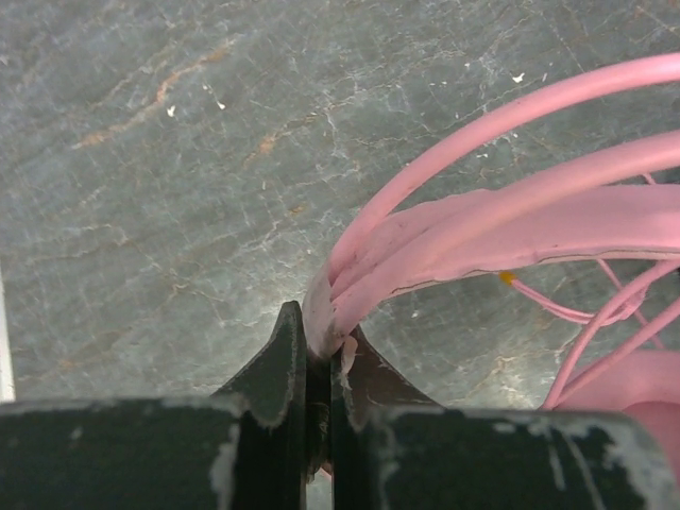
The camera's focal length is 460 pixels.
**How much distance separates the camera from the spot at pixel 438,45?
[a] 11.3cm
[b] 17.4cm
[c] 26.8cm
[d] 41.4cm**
[d]

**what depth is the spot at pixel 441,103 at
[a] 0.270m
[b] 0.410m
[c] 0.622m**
[b]

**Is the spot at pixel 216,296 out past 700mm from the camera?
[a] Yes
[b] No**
[b]

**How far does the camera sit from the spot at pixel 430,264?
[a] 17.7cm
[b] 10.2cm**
[b]

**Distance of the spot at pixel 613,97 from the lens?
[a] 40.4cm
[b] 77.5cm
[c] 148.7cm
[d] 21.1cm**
[a]

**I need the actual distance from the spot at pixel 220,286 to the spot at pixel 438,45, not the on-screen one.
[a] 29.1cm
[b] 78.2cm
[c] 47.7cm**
[a]

